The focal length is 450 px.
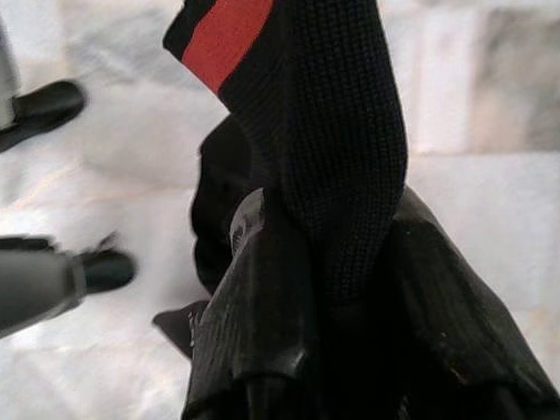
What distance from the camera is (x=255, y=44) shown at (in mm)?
75

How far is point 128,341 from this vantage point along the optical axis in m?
0.737

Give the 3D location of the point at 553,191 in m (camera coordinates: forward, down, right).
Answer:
(0.926, -0.038, 0.558)

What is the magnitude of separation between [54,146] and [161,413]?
18.94 inches

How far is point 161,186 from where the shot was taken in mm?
769

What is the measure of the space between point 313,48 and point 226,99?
0.104 feet

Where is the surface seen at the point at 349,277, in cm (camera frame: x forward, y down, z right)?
(6.5, 1.0, 1.0)

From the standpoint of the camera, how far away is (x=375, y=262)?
6.6 centimetres

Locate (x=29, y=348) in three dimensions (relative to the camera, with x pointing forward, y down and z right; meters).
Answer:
(0.707, 0.224, -0.406)

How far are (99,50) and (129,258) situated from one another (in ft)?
1.183

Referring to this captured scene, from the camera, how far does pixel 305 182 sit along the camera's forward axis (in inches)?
2.62

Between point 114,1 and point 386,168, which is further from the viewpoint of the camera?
point 114,1

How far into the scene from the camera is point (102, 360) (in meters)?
0.728

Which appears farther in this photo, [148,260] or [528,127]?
[528,127]

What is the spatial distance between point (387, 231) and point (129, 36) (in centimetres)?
83.3

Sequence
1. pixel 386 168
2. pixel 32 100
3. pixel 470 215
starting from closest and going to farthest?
1. pixel 386 168
2. pixel 32 100
3. pixel 470 215

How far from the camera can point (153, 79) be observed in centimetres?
79.0

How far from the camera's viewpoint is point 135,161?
2.487 feet

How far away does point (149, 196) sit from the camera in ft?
2.482

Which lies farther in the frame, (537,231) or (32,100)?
(537,231)

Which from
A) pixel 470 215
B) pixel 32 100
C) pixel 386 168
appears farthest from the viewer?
pixel 470 215

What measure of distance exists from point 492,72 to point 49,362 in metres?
0.986

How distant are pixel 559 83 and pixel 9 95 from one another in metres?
1.002
